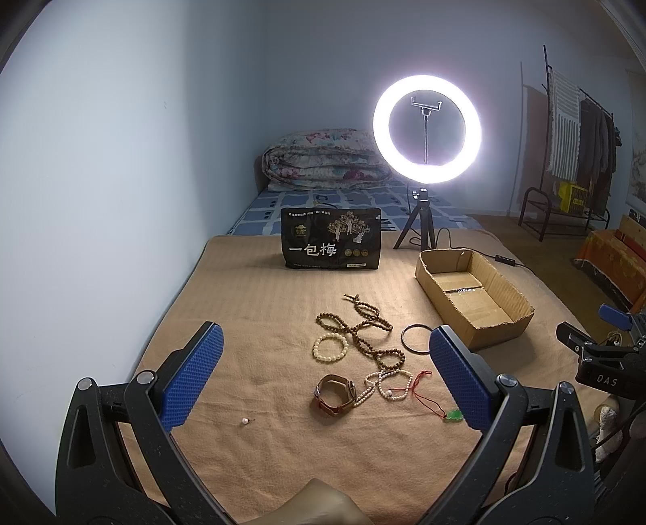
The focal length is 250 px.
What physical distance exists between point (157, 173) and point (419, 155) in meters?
0.596

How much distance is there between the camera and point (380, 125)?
1.619ft

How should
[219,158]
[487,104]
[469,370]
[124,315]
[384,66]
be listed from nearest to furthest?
[469,370] < [124,315] < [219,158] < [384,66] < [487,104]

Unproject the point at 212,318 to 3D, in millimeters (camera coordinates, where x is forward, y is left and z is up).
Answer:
(446, 221, -125)

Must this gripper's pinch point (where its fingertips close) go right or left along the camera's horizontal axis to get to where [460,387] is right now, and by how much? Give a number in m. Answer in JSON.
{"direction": "right", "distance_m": 0.052}

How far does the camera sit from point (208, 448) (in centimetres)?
22.7

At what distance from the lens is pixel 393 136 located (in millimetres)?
505

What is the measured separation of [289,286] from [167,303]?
290 mm

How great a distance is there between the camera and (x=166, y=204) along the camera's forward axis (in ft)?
1.591

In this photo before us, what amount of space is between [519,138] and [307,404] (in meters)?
2.522

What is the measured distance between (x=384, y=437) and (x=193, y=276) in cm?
55.0

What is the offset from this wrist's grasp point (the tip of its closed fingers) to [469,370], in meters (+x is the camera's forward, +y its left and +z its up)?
(-0.059, -0.052, -0.007)

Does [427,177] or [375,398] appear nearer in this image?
[375,398]

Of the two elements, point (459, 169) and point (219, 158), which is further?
point (219, 158)

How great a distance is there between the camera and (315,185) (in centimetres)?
129.9

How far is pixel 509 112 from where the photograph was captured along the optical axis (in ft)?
4.708

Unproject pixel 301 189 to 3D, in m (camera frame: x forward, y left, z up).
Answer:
(1.304, 0.124, 0.353)

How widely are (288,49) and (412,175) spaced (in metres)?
1.468

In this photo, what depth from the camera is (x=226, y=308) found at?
47.5 centimetres

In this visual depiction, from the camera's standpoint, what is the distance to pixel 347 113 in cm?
150.3

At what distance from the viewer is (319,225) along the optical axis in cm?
57.6

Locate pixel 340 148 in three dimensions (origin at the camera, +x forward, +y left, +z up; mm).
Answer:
(1201, -85, 551)

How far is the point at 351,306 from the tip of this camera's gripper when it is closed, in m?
0.365

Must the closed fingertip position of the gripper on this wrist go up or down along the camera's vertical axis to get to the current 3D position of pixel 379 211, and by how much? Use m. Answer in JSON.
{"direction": "up", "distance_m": 0.137}

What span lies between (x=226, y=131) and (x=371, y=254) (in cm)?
71.0

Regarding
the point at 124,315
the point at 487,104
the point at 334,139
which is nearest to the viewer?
the point at 124,315

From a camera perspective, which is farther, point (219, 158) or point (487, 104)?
point (487, 104)
